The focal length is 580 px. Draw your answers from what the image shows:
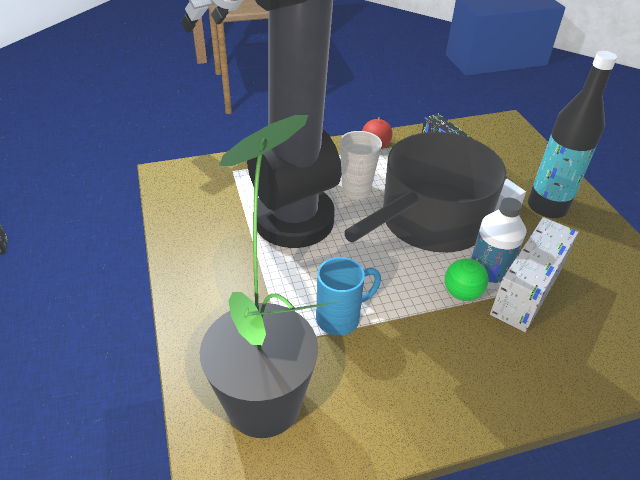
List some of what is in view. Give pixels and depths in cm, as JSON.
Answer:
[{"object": "bottle", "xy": [572, 143], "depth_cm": 95.7}, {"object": "cup", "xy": [358, 164], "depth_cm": 102.0}]

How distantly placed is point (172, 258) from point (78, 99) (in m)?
2.084

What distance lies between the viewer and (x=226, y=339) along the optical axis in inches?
27.42

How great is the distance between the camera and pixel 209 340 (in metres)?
0.695

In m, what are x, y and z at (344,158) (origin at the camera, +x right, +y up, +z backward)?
(0.044, 0.145, -1.027)

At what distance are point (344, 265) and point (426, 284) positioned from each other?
169mm

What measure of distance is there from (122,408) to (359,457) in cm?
104.8

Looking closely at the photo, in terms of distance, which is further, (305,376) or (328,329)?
(328,329)

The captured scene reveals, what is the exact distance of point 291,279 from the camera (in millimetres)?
938

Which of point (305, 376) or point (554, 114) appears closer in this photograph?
point (305, 376)

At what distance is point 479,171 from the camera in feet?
3.471

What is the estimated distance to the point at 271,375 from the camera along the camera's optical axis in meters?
0.662

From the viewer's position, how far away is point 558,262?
863 millimetres

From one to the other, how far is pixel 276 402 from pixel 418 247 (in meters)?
0.442

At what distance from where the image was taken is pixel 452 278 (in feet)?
2.890

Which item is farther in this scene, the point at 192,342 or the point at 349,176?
the point at 349,176

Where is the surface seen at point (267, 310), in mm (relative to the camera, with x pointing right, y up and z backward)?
(-66, -89, -730)

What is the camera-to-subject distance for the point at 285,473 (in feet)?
2.324
